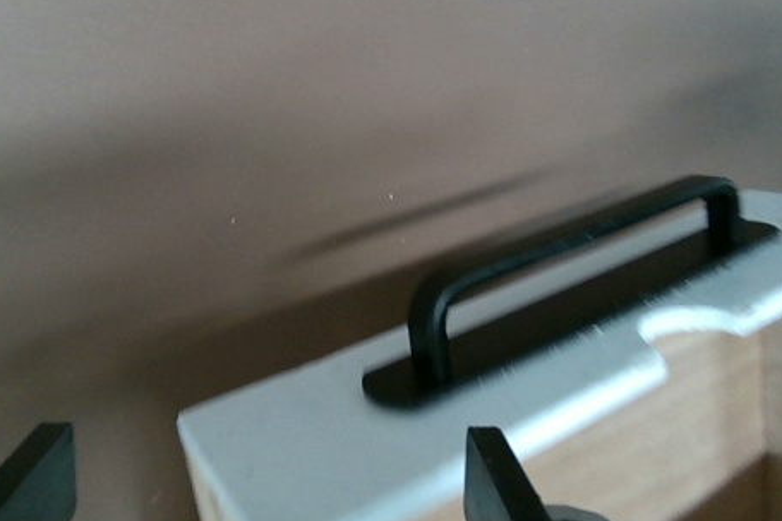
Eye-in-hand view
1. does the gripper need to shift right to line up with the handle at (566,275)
Yes.
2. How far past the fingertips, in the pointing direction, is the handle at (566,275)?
Approx. 0.119 meters.
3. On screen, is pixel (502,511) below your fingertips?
Yes.
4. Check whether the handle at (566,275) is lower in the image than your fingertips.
No.
